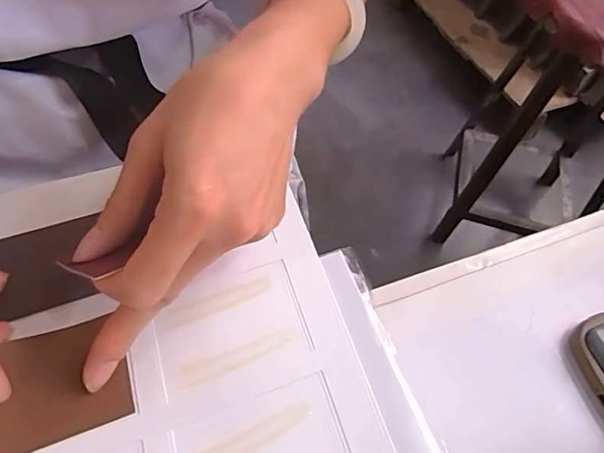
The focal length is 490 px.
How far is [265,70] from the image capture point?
21.9cm

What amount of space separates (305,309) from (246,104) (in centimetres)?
10.9

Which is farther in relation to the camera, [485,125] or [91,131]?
[485,125]

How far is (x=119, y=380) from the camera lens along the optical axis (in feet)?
0.781

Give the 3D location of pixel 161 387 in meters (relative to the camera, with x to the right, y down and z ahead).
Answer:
(-0.064, 0.071, 0.239)

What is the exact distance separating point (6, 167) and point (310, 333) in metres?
0.213

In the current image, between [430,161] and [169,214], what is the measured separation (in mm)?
1194

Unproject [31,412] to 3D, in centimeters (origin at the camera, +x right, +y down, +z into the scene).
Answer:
(-11.6, 7.8, 22.9)

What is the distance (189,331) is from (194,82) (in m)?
0.121

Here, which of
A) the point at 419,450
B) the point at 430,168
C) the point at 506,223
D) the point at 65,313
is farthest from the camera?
the point at 430,168

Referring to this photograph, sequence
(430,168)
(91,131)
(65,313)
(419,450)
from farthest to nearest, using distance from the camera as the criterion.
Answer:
1. (430,168)
2. (91,131)
3. (65,313)
4. (419,450)

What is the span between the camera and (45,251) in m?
0.271

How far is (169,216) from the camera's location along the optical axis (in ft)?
0.639

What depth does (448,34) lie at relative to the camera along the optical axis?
1.476 metres

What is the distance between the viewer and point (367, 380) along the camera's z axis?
0.243 meters

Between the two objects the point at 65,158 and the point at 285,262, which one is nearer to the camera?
the point at 285,262

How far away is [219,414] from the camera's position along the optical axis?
236 millimetres

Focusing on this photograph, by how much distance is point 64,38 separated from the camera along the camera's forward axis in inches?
10.17

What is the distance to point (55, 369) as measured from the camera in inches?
9.34

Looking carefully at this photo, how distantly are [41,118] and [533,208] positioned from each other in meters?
1.268

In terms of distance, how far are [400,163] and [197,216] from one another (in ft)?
3.892

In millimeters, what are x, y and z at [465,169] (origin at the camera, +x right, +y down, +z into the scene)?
(384, -138, 1131)

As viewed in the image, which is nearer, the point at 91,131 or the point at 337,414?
the point at 337,414
